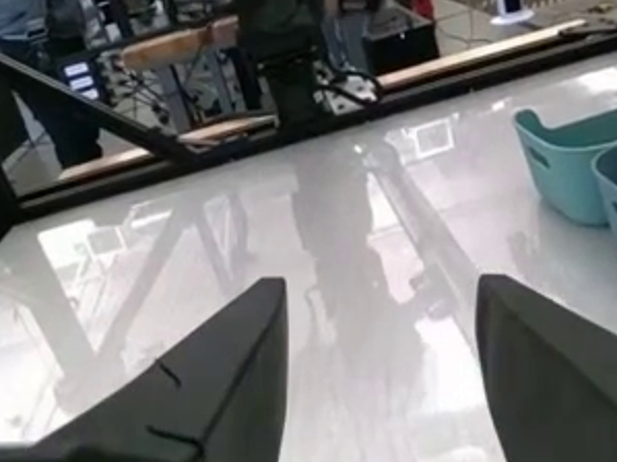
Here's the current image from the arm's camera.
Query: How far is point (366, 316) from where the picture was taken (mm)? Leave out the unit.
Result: 408
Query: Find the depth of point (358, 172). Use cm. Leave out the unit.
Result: 62.1
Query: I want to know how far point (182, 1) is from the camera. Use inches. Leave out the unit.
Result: 21.1
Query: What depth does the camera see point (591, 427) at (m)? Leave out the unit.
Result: 0.070
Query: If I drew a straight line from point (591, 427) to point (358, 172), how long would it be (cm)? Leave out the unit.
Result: 55.6
